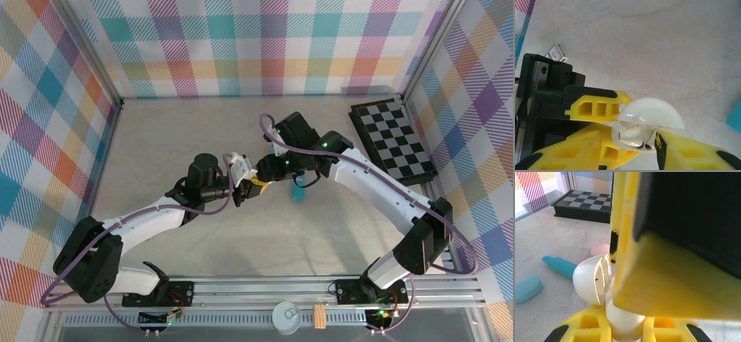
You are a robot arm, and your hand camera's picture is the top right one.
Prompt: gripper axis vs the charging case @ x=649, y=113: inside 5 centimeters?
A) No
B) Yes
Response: B

